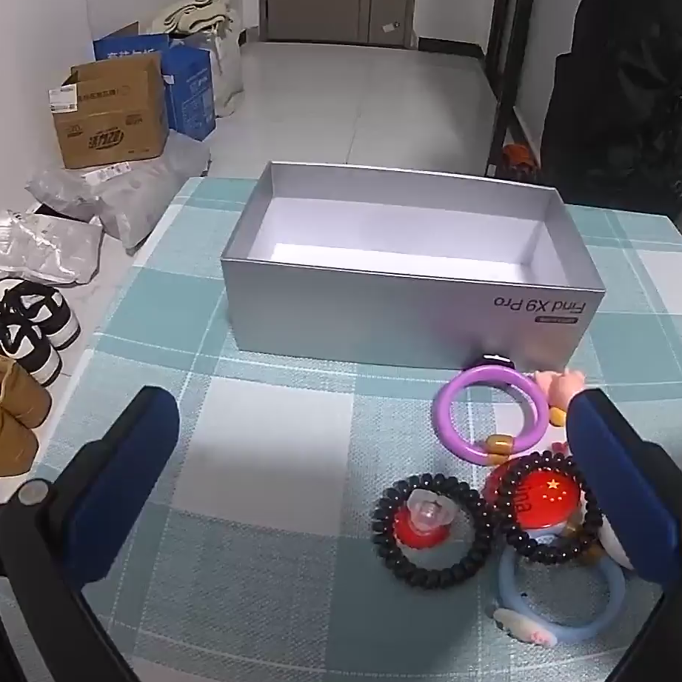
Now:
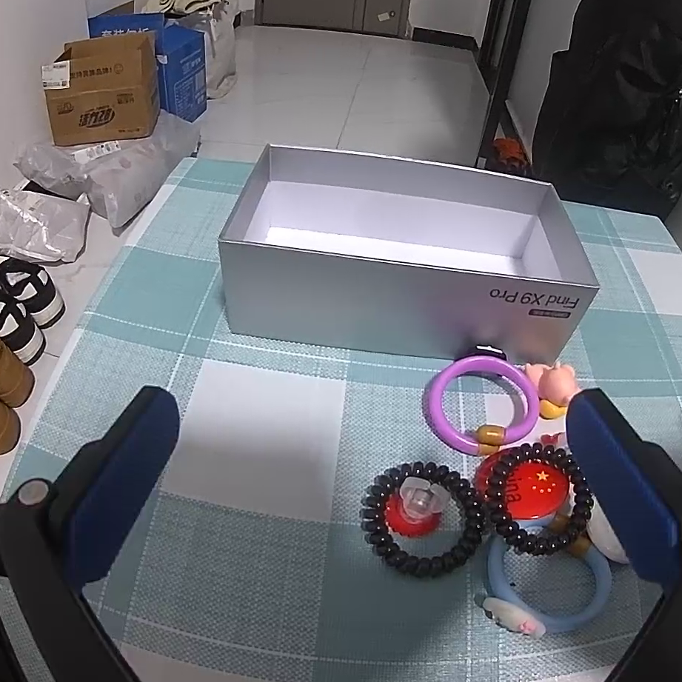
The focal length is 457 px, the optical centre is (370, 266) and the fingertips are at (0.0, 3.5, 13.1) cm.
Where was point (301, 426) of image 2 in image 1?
[308, 440]
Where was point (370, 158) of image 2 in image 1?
[371, 171]
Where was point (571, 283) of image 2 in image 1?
[576, 288]
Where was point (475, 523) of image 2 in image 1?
[484, 533]
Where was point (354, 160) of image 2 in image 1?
[356, 173]
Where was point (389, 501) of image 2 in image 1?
[398, 513]
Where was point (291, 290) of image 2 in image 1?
[295, 305]
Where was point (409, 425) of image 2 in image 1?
[417, 437]
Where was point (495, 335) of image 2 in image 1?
[502, 344]
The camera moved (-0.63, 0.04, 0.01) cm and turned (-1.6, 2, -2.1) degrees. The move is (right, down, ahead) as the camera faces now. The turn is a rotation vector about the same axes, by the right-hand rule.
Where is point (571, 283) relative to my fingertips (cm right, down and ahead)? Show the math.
In image 1: (576, 288)
Lens distortion: large, but it has little effect on this depth
With the camera's turn undone = (576, 288) rotated by (1.6, -2, 2.1) degrees = (556, 282)
Disparity in x = 556 - 571 = -15 px
Pixels from centre = 556 - 370 = 186 px
Depth = (focal length * move right - pixels from centre * move ahead) / disparity = (457 * (-0.63) - 186 * 0.01) / (-15) = (-287.91 - 1.86) / (-15) = -289.77 / (-15) = 19.3 cm
Right of the camera ~ 9.1 cm
Down from the camera ~ 0.8 cm
From the fingertips = (right, down, depth) - fingertips = (9.1, 0.8, 19.3) - (0.0, 3.5, 13.1) = (9.1, -2.7, 6.2) cm
Is that point where the fingertips would close? no
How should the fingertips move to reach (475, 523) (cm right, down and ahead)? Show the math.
In image 1: (484, 533)
Lens distortion: too large to triangulate
Estimated depth ~ 16.7 cm
Right of the camera ~ 4.4 cm
Down from the camera ~ 10.8 cm
From the fingertips = (right, down, depth) - fingertips = (4.4, 10.8, 16.7) - (0.0, 3.5, 13.1) = (4.4, 7.3, 3.6) cm
Is that point where the fingertips would close? no
